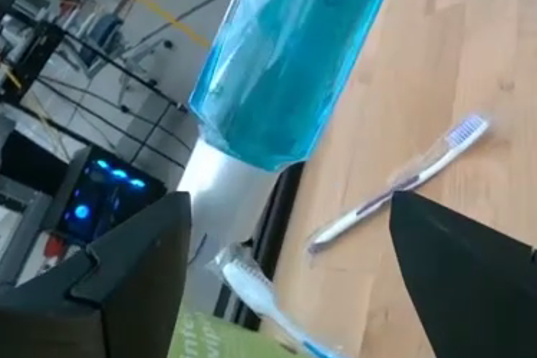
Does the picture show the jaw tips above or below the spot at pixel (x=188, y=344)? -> above
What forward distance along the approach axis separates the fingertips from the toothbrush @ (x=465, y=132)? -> 0.232 m
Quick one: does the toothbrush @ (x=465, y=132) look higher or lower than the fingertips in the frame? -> higher
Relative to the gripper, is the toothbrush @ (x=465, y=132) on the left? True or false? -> false
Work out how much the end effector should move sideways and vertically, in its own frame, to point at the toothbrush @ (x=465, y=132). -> 0.156 m to the right; 0.069 m down
